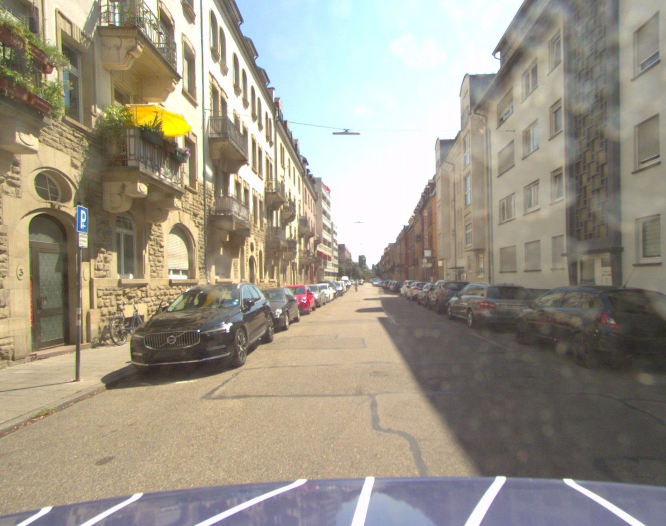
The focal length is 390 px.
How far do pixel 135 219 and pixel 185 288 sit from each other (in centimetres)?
367

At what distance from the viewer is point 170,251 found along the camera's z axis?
1474 cm

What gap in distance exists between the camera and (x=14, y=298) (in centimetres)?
807

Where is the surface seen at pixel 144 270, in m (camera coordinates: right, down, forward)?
(-5.76, 0.27, 12.69)

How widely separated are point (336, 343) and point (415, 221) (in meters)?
60.2

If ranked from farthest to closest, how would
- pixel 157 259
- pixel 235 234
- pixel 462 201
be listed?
pixel 462 201 > pixel 235 234 > pixel 157 259

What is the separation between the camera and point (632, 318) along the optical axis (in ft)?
19.3

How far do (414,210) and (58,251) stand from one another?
209 feet

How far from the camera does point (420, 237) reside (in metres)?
58.8

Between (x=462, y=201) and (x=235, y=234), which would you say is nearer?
(x=235, y=234)

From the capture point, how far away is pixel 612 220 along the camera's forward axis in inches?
454

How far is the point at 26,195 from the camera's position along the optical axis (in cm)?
849

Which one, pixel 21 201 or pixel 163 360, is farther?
pixel 21 201

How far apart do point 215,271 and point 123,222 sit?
270 inches

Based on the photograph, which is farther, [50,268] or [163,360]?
[50,268]

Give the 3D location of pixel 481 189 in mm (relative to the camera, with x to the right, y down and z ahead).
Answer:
(9810, -4780, 24678)

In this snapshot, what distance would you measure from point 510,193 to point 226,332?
1828 cm

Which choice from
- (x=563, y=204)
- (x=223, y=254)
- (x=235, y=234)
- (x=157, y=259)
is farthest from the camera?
(x=235, y=234)

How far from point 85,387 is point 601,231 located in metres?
14.8

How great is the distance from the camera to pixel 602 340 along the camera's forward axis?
5949 millimetres

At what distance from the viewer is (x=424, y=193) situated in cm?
5638

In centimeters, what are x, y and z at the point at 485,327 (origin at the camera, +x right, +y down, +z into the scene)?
(519, 220, 1251)

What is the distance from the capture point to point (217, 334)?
7104mm
